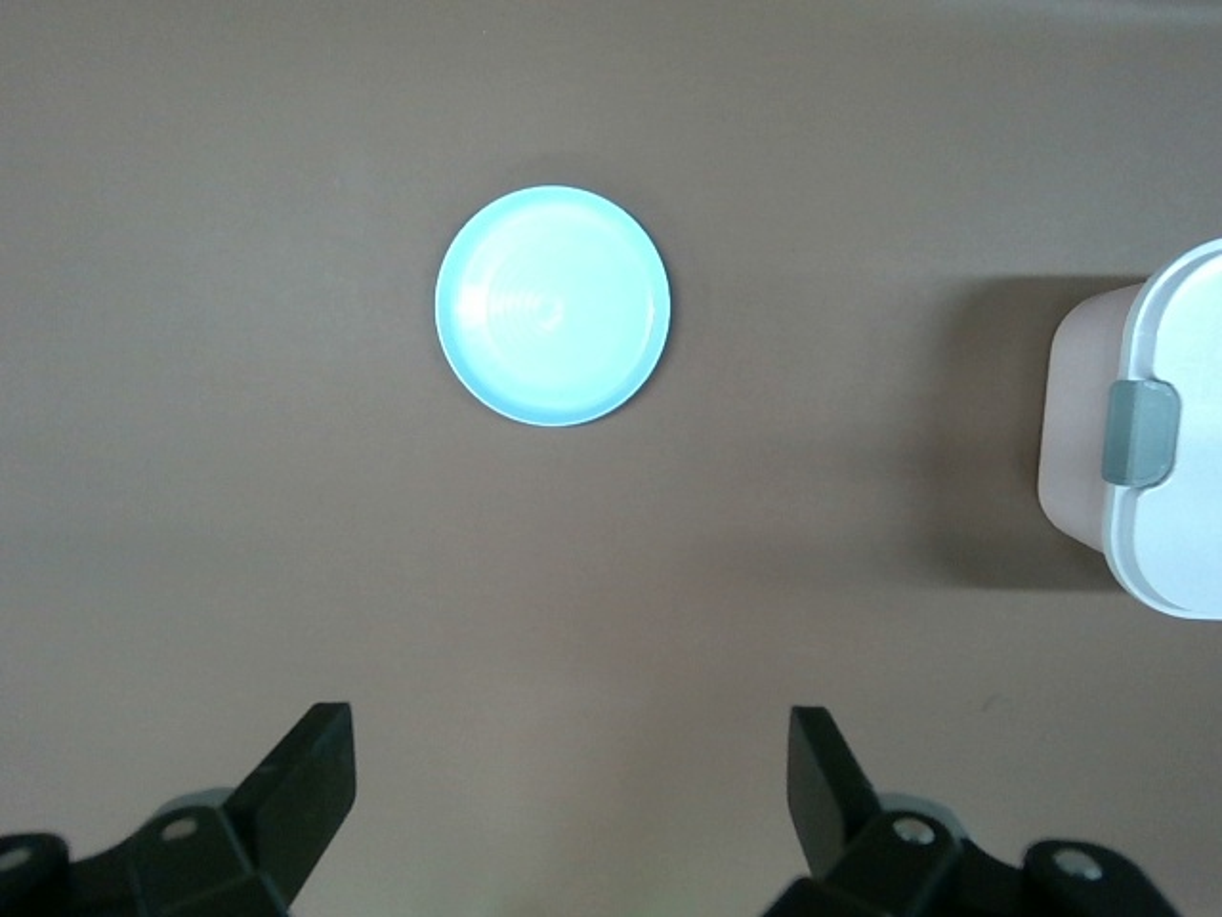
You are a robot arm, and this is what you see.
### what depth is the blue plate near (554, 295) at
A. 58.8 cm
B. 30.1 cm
A. 58.8 cm

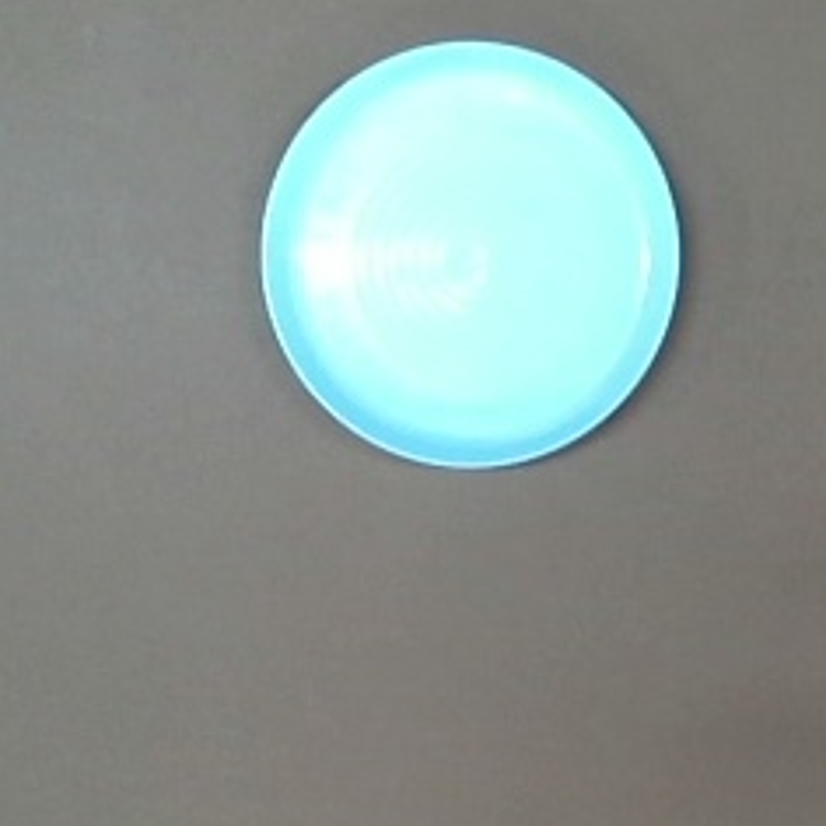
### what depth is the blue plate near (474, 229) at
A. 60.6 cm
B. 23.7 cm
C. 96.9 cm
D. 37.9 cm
A. 60.6 cm

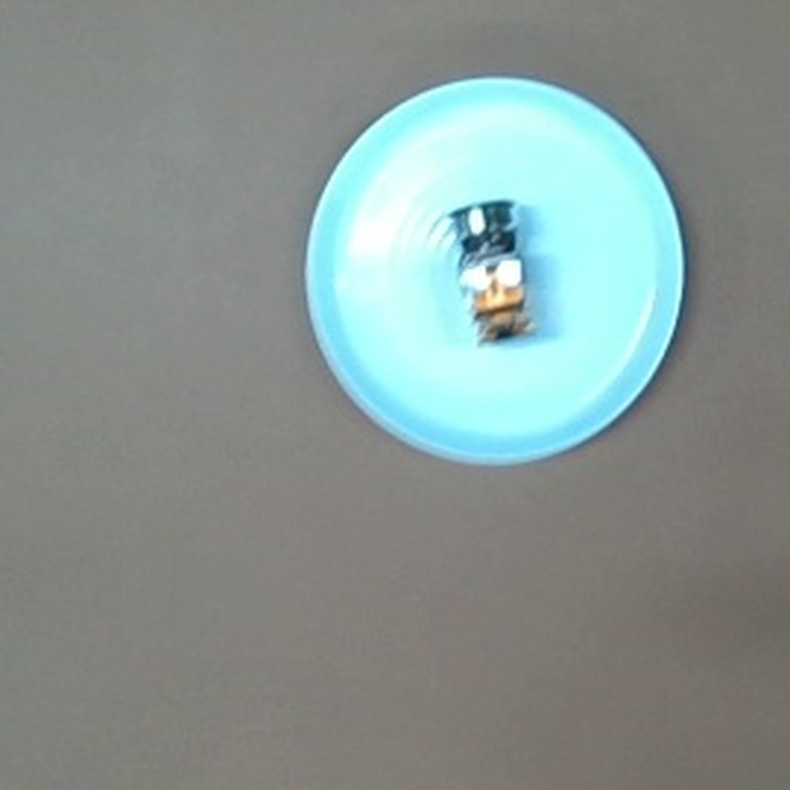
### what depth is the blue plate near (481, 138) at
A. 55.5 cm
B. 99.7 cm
A. 55.5 cm

